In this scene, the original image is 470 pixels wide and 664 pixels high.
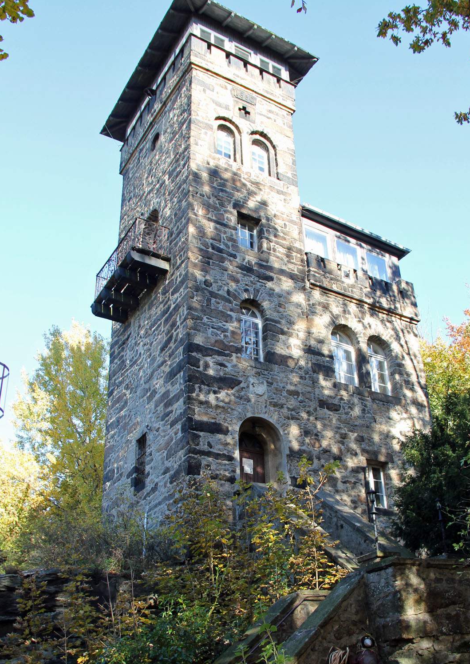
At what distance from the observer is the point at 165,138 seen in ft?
53.2

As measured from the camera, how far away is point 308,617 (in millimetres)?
5900

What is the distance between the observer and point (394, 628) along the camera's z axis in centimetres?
538

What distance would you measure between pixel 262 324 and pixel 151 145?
6497 mm

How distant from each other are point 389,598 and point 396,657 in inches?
18.1

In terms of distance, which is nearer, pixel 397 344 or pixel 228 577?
pixel 228 577

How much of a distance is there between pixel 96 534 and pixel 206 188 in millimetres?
7480

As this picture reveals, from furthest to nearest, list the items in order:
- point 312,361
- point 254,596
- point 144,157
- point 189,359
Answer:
point 144,157, point 312,361, point 189,359, point 254,596

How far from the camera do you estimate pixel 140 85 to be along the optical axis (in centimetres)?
1822

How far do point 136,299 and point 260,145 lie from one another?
16.4 ft

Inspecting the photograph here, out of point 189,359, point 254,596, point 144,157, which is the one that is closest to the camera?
point 254,596

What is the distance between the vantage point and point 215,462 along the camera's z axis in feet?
37.1

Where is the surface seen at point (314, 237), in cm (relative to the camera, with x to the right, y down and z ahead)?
(197, -235, 1608)

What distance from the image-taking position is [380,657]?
5.46m

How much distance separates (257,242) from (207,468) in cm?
569

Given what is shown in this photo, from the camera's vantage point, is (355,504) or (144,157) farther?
(144,157)

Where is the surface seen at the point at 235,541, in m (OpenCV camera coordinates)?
(0.01, 3.15, 9.63)

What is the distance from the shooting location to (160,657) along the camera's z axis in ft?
21.7

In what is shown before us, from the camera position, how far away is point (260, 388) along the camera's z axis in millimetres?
12692

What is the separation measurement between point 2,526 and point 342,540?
11.3 metres

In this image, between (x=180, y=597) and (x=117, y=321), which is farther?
(x=117, y=321)

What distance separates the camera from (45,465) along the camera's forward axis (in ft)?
62.3

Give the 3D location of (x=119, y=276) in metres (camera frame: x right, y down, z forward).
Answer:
(-2.55, -1.23, 14.38)
